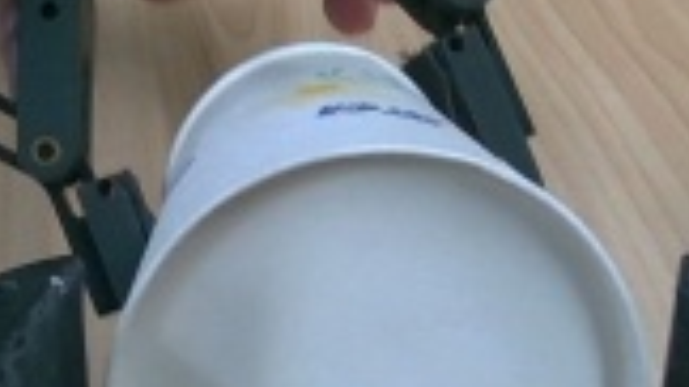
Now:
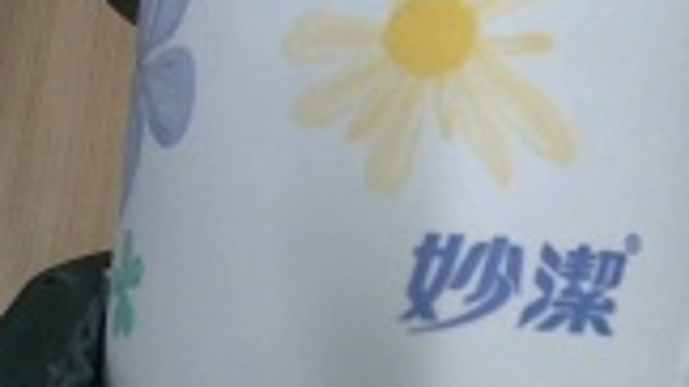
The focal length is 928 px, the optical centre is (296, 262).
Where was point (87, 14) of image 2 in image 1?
[39, 202]
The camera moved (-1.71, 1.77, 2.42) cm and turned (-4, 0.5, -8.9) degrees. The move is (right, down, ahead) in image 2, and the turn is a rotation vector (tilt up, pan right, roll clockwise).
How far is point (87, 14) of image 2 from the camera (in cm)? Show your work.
In image 1: (39, 202)
Lens distortion: small
Corrected for the turn = (39, 202) rotated by (4, -0.5, 8.9) degrees = (46, 96)
Shift in y = 96 - 14 = 82 px
Pixels from centre = 96 - 262 = -166 px
Depth = (focal length * move down - pixels from centre * move ahead) / shift = (928 * 1.77 - (-166) * 2.42) / 82 = (1642.56 - (-401.72)) / 82 = 2044.28 / 82 = 24.9 cm
